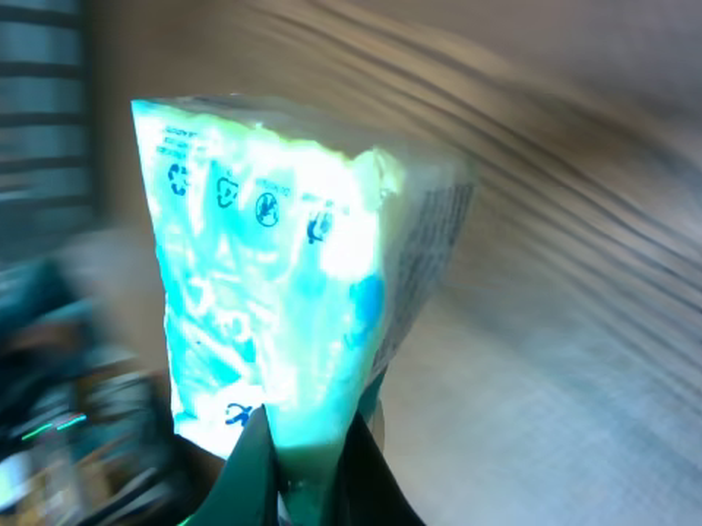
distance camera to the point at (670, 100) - 11.1 centimeters.
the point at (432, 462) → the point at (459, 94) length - 13.9 centimeters.
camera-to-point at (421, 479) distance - 19.8 centimeters.
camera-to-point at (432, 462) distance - 19.1 centimeters.
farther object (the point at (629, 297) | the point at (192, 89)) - The point at (192, 89).
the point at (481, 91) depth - 14.3 centimeters.
